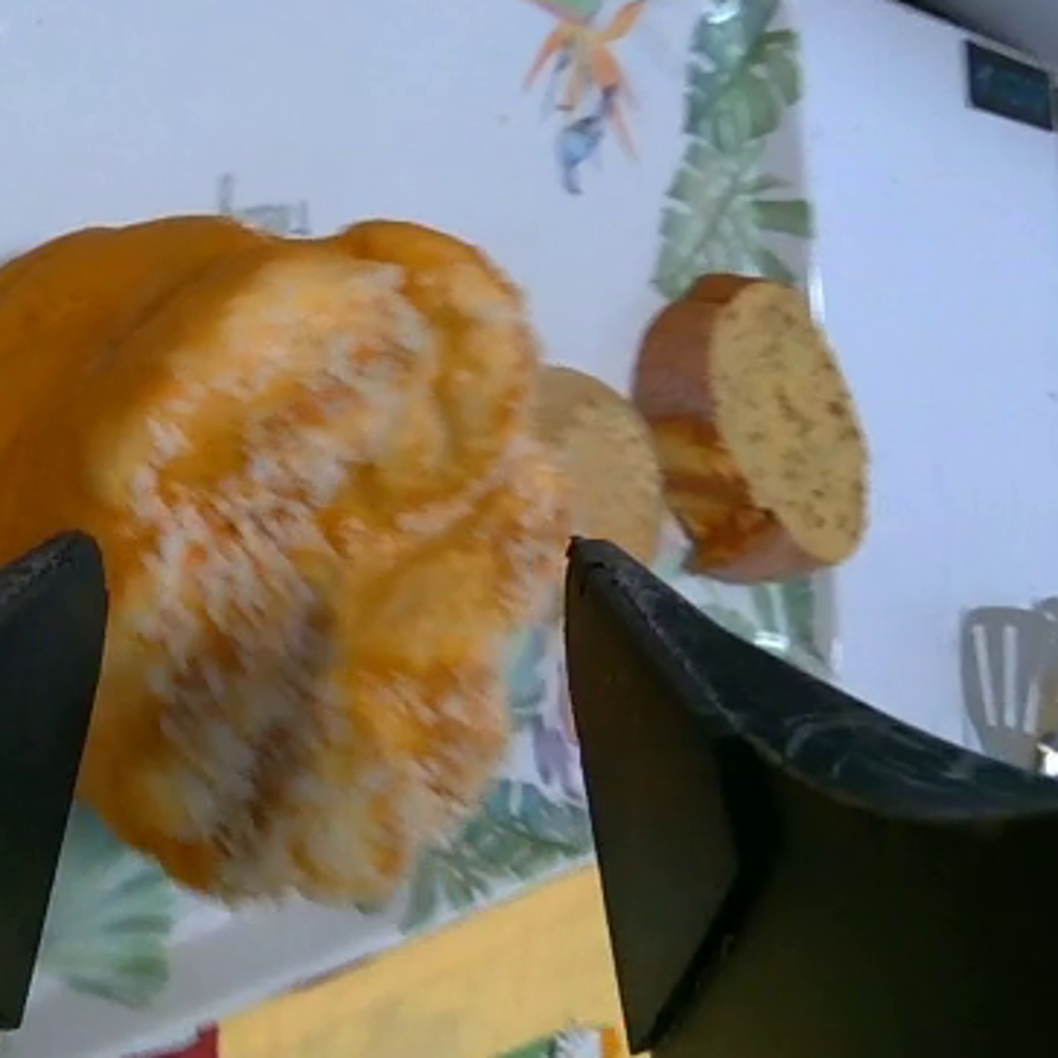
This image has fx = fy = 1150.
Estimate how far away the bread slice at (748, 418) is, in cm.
38.7
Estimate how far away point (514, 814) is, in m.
0.334
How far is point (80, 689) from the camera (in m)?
0.136
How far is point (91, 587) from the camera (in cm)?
14.0
